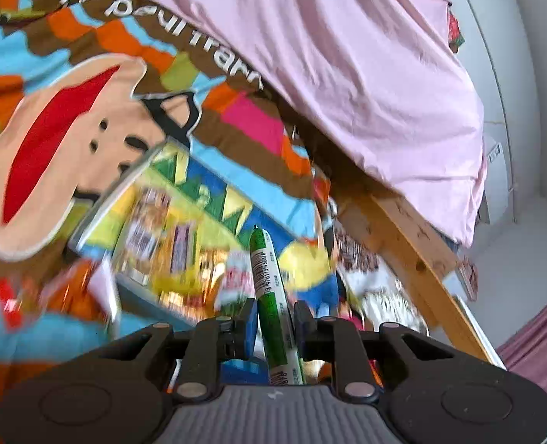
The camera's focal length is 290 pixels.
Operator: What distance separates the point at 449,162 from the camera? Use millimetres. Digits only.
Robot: 725
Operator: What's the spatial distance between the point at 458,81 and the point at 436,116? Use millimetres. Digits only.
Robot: 153
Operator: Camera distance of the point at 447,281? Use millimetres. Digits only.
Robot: 589
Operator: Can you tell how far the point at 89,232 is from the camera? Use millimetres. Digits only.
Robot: 235
